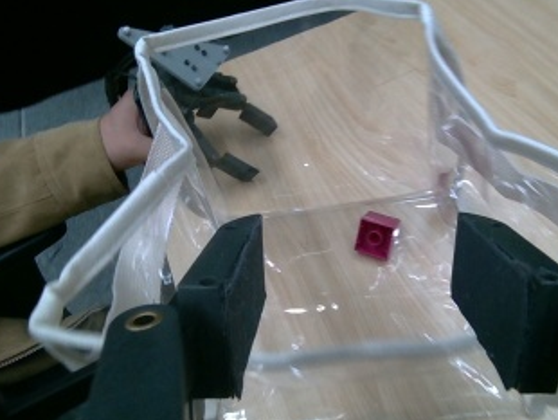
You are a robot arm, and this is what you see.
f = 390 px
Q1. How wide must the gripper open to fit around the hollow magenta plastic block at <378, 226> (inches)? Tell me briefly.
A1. Maybe 1.1 inches.

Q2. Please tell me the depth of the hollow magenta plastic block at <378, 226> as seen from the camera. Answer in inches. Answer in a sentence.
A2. The depth is 13.8 inches.

